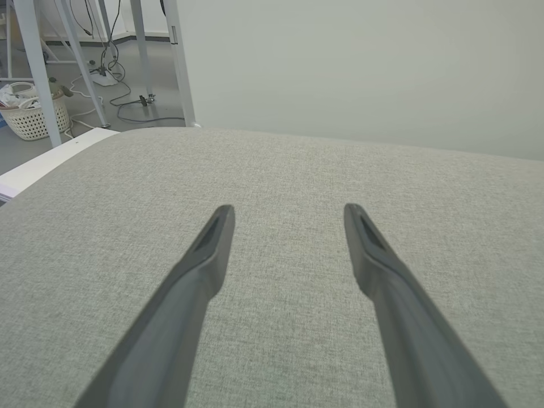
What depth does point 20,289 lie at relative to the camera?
19.5 centimetres

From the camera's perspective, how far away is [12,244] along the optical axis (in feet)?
0.753

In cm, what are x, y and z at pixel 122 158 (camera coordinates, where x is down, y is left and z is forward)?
(-5.5, 18.1, 33.4)

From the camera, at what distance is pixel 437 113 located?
0.535m

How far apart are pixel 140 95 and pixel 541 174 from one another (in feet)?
5.190

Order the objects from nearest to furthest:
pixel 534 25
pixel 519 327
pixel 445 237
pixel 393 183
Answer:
pixel 519 327 → pixel 445 237 → pixel 393 183 → pixel 534 25

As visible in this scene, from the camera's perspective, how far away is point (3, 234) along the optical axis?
0.792 feet

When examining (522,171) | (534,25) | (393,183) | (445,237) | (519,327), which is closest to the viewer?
(519,327)

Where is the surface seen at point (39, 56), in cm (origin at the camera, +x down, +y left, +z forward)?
(-43.1, 68.0, 77.9)

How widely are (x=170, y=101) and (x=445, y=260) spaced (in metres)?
1.572

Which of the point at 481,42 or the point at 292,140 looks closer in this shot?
the point at 292,140

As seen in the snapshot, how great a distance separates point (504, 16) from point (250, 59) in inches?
17.48

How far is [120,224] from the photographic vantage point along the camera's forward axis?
9.51 inches

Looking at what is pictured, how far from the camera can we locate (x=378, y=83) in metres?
0.525

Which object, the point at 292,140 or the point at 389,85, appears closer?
the point at 292,140

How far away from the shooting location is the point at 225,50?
0.553 meters

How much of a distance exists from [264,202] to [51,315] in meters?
0.175

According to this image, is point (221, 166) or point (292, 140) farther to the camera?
point (292, 140)

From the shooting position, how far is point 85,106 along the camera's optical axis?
4.460ft

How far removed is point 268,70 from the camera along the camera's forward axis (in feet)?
1.831

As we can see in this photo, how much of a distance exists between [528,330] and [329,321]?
0.125m

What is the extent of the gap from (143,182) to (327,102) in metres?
0.424

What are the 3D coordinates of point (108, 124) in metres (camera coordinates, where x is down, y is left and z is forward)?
(-0.353, 0.726, 1.220)
